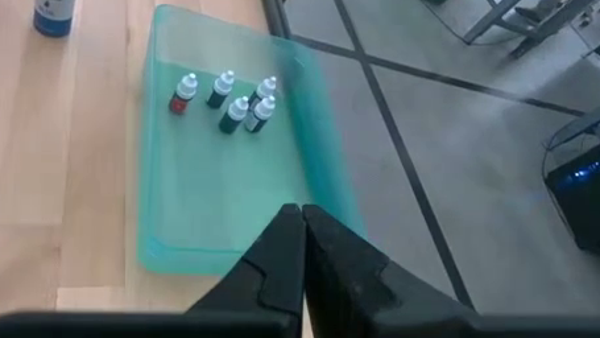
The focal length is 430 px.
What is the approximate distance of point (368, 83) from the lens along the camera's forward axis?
7.781ft

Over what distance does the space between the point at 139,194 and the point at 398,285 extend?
32.5 centimetres

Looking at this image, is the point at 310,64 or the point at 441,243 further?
the point at 441,243

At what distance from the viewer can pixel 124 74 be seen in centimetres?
41.3

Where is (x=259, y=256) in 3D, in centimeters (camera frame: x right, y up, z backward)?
(-0.7, -1.5, -7.4)

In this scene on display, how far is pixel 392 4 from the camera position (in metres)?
3.140

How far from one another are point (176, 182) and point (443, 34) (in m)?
3.286

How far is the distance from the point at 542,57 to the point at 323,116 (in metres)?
4.258

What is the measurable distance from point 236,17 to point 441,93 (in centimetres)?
239.3

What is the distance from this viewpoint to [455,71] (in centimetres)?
302.3

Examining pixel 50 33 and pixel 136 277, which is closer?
pixel 136 277

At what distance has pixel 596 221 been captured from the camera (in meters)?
2.497

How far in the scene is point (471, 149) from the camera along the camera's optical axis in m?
2.531

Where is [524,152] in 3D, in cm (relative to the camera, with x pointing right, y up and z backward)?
(138.8, 10.6, -283.3)

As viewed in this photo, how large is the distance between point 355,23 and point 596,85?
115.16 inches

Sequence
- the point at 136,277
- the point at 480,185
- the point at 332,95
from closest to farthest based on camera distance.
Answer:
the point at 136,277 < the point at 332,95 < the point at 480,185

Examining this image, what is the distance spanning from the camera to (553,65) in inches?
159.20

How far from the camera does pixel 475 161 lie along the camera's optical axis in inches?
97.67

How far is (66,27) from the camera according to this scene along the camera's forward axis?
1.280ft

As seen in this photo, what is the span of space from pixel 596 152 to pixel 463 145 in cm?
76.6

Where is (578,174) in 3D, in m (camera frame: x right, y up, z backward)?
(1.594, -0.031, -2.655)

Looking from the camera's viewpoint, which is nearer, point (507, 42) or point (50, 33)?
point (50, 33)

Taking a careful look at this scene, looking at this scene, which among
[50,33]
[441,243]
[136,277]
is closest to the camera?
[136,277]
